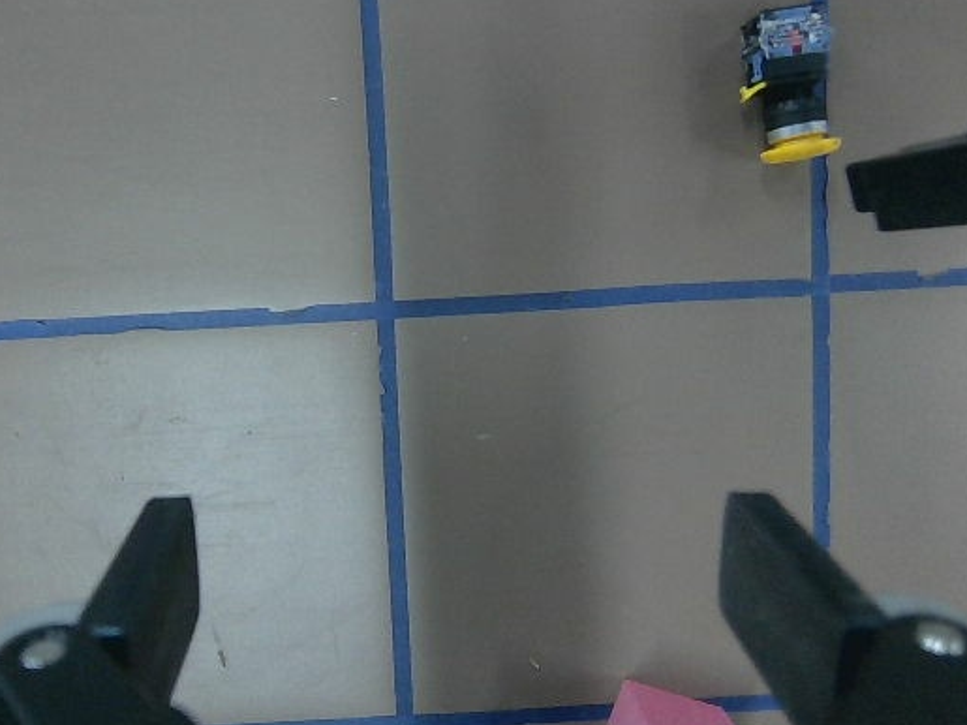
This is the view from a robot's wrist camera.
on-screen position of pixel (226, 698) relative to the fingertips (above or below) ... Below.
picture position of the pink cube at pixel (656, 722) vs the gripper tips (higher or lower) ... Lower.
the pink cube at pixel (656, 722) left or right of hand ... Right.
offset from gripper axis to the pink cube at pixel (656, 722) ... Right: 0.12 meters, down: 0.24 meters.
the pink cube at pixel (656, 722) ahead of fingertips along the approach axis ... 0.26 meters.
